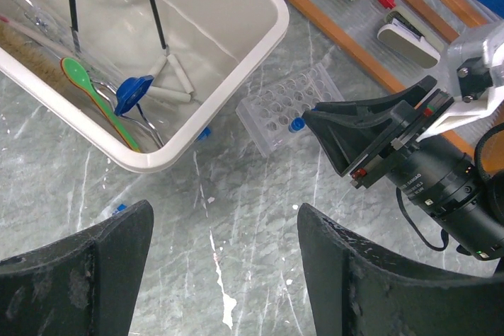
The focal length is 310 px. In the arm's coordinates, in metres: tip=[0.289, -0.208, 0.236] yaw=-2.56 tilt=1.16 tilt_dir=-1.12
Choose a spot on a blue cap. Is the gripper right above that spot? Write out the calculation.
Blue cap: at (132, 90)
Where the gripper would land: (178, 232)
Offset right in the picture ≈ -0.061 m
Offset up in the picture ≈ 0.136 m
Picture right, in the arm's axes = (cos(yaw), sin(yaw)) = (cos(-2.56), sin(-2.56)) = (-0.836, -0.549)
Picture up, in the arm's axes = (-sin(yaw), cos(yaw)) = (0.549, -0.836)
Move = offset right × picture right + offset up × picture up = -0.061 × (-0.836, -0.549) + 0.136 × (0.549, -0.836) = (0.126, -0.080) m
Target = tip + move = (0.289, -0.208) + (0.126, -0.080) = (0.415, -0.288) m
Length of the move = √(0.126² + (-0.080)²) = 0.149 m
Lined up (within 0.02 m)? 0.149 ≥ 0.02, so no
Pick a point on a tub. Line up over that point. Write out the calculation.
Tub: at (224, 33)
Where the gripper would land: (178, 232)
Offset right in the picture ≈ 0.033 m
Offset up in the picture ≈ 0.227 m
Picture right, in the arm's axes = (cos(yaw), sin(yaw)) = (cos(-2.56), sin(-2.56)) = (-0.836, -0.549)
Picture up, in the arm's axes = (-sin(yaw), cos(yaw)) = (0.549, -0.836)
Move = offset right × picture right + offset up × picture up = 0.033 × (-0.836, -0.549) + 0.227 × (0.549, -0.836) = (0.097, -0.208) m
Target = tip + move = (0.289, -0.208) + (0.097, -0.208) = (0.386, -0.416) m
Length of the move = √(0.097² + (-0.208)²) = 0.230 m
Lined up already (within 0.02 m)? 0.230 ≥ 0.02, so no
